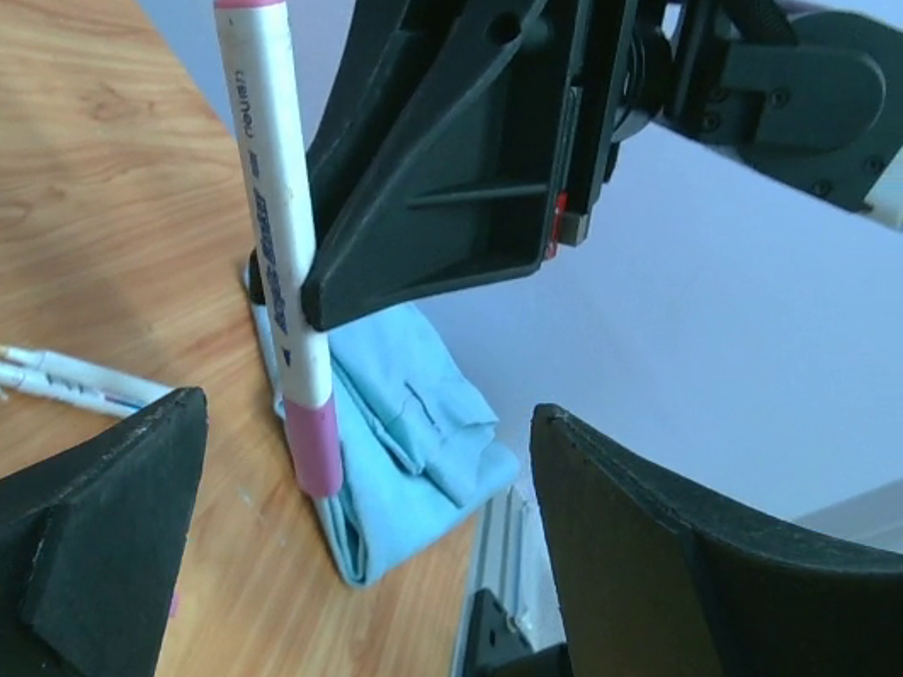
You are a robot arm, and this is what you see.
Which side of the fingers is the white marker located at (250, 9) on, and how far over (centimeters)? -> left by 2.0
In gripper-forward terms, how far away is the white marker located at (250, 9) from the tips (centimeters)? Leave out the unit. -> 3.1
